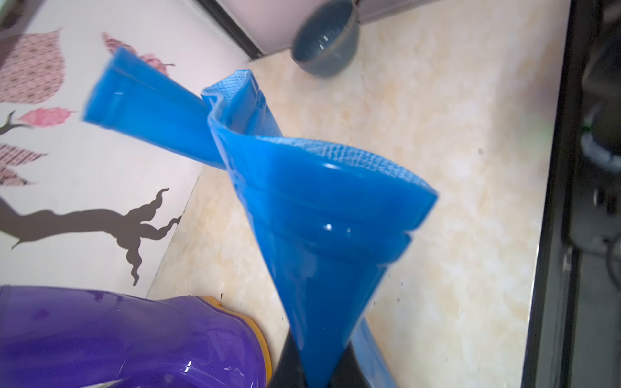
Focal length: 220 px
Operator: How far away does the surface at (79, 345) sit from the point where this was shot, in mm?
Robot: Maybe 224 mm.
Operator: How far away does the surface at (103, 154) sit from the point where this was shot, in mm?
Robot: Maybe 528 mm.
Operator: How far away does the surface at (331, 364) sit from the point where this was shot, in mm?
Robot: Maybe 65 mm.
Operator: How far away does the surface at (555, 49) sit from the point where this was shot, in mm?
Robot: Maybe 243 mm.
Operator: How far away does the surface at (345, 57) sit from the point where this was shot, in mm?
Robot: Maybe 403 mm.
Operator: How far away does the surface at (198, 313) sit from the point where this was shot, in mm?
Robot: Maybe 348 mm.
